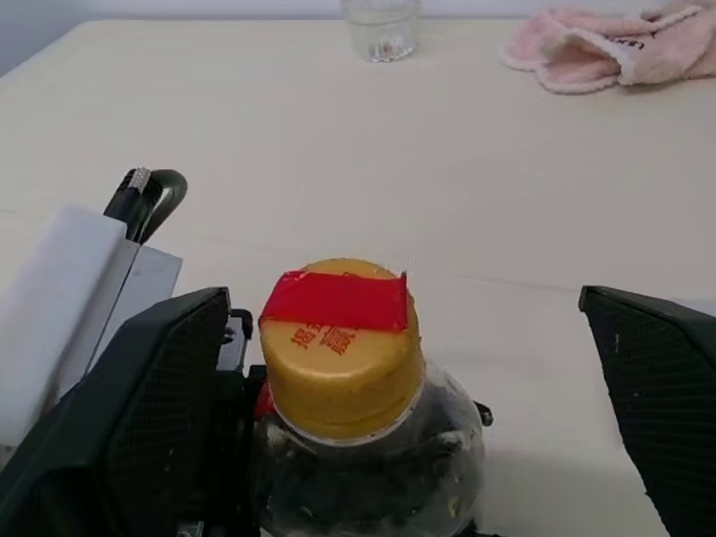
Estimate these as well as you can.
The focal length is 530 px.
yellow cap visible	Yep
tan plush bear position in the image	Not in the image
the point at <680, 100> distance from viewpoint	0.436 metres
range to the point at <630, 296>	0.091 metres
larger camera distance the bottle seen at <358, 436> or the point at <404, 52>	The point at <404, 52>
